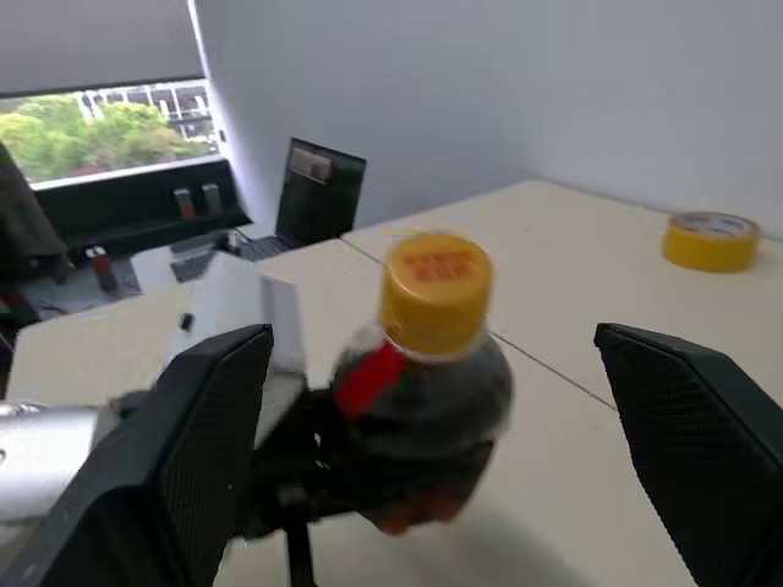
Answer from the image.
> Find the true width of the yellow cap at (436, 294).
2.4cm
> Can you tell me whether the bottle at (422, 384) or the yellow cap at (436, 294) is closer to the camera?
The yellow cap
